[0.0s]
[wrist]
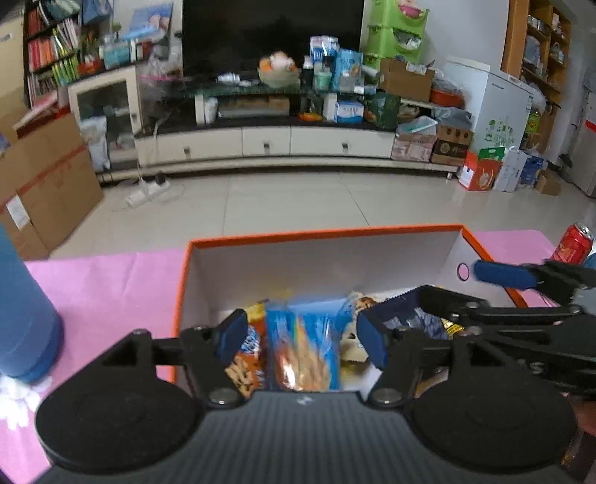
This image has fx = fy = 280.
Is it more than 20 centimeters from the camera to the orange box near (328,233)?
yes
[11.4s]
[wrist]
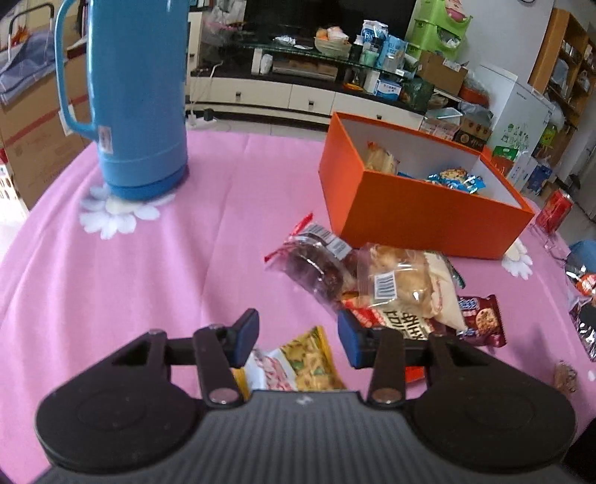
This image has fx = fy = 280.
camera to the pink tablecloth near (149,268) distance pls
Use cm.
approximately 24.6 centimeters
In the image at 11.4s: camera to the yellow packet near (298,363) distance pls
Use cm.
approximately 19.7 centimeters
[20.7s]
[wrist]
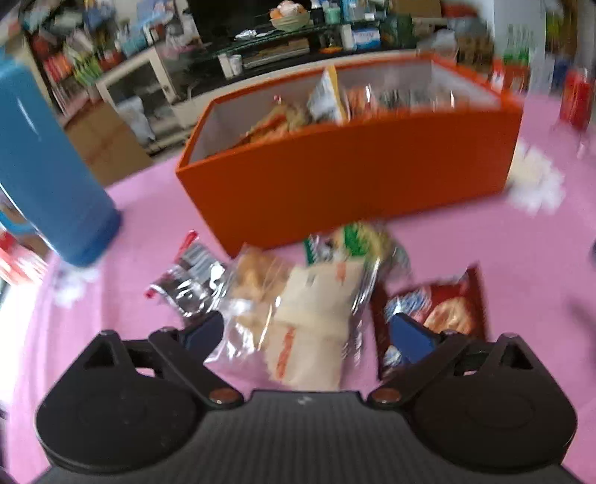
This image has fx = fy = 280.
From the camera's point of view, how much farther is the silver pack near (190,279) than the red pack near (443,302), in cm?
approximately 5.6 centimeters
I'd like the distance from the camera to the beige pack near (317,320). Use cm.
approximately 16.2 centimeters
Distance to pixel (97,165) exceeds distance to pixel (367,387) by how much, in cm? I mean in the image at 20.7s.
approximately 88.1 centimeters
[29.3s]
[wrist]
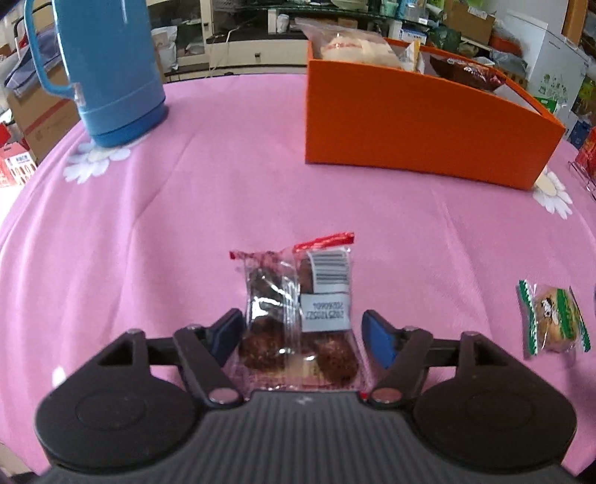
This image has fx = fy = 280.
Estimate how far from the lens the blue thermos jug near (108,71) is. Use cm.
approximately 21.2 centimeters
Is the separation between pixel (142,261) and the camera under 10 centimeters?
no
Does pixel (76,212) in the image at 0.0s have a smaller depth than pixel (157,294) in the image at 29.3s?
no
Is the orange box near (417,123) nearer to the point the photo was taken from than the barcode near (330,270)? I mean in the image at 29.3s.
no
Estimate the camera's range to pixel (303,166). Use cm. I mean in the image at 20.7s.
approximately 18.6 centimeters
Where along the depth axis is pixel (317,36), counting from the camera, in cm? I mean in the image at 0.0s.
approximately 119.5 centimeters
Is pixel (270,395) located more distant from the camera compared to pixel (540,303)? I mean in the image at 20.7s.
no
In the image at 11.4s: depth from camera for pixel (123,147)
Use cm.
approximately 25.5 centimeters
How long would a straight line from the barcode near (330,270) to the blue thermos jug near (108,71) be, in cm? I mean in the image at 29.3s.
approximately 33.5 centimeters
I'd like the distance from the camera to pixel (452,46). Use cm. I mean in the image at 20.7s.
approximately 106.5 centimeters
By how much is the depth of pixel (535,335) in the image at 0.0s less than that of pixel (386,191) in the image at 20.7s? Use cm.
12.5 centimeters
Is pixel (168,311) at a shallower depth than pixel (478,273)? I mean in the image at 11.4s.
yes
